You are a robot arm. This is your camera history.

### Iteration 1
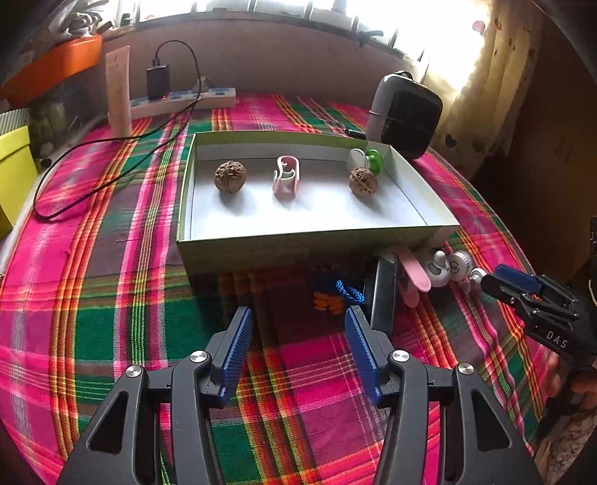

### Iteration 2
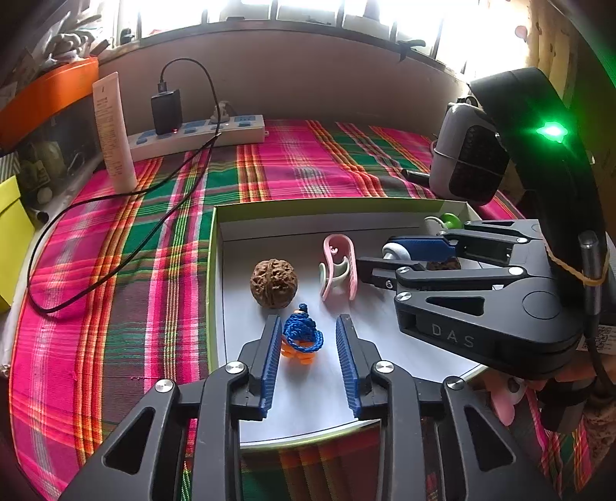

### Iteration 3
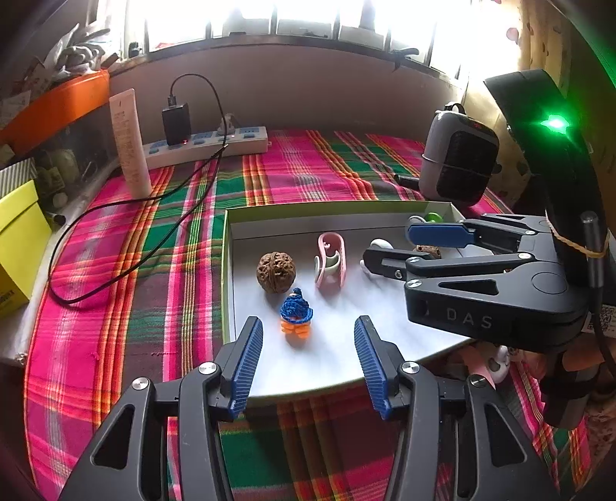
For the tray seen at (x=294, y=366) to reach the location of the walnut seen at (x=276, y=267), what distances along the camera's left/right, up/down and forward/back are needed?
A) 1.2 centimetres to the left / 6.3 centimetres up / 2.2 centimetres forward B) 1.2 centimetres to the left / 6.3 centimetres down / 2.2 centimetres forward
A
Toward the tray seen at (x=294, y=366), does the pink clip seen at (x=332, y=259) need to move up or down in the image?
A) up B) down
B
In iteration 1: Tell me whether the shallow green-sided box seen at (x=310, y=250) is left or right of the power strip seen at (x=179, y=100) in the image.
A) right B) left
A
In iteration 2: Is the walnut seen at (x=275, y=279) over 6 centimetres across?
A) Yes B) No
B
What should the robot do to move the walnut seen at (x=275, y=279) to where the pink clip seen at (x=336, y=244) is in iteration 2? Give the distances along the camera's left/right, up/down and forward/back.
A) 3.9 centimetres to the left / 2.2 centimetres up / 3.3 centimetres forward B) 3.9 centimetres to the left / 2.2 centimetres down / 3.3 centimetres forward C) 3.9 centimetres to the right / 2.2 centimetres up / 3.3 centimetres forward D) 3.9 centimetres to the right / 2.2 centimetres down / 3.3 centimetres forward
C
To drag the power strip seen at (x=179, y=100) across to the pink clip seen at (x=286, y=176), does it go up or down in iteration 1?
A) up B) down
B
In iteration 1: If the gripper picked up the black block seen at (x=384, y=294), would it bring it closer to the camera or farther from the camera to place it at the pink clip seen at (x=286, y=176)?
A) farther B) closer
A
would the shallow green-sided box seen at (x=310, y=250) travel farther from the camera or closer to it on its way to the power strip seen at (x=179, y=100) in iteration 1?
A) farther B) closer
A
